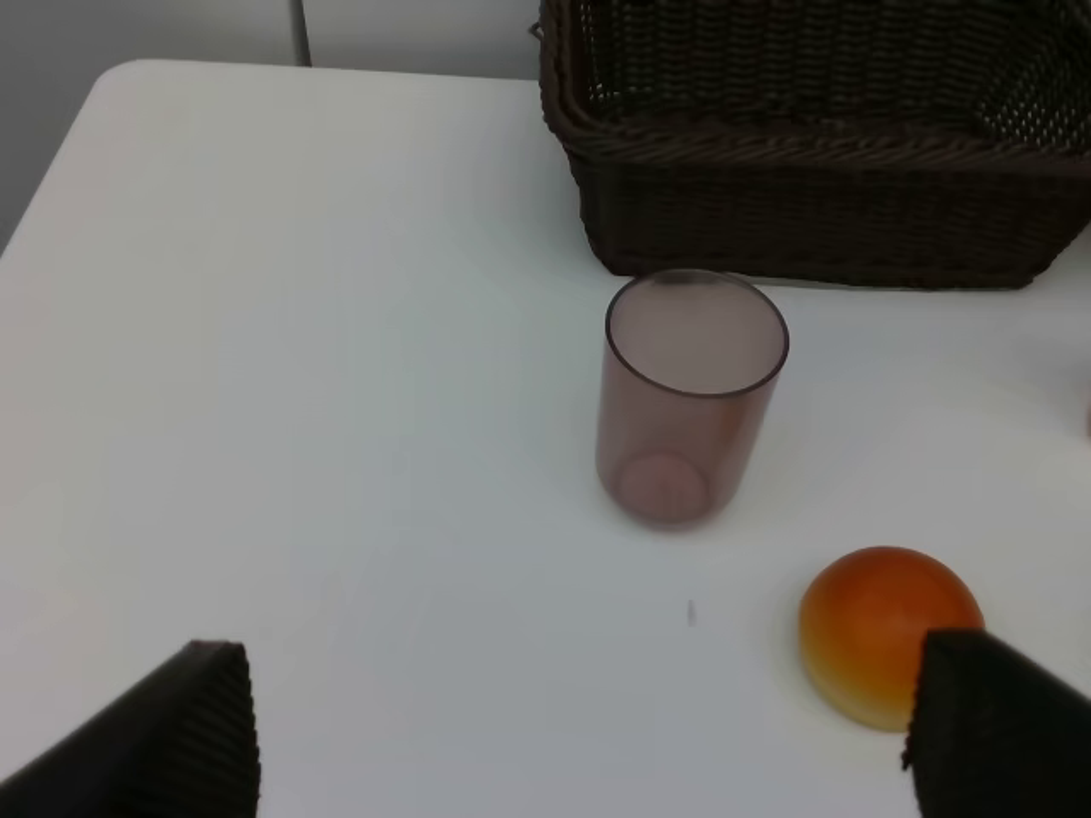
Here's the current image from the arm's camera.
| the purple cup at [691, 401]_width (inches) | 2.6 |
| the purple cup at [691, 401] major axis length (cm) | 11.2 |
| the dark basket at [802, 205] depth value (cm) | 49.8 |
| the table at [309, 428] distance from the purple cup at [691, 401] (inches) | 7.7 |
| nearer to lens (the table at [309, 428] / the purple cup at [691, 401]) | purple cup |
